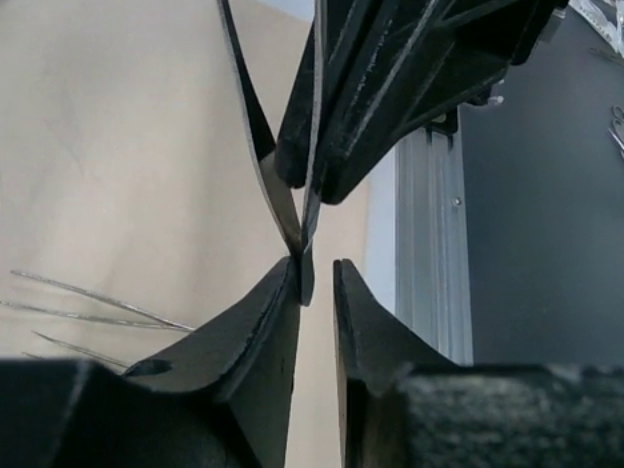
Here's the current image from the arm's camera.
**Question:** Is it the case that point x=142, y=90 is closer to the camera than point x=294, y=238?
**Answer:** no

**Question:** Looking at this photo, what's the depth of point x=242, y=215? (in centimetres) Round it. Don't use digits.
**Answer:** forty-four centimetres

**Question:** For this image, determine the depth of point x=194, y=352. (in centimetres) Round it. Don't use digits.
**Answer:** eight centimetres

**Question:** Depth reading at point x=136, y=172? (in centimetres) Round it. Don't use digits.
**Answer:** forty-one centimetres

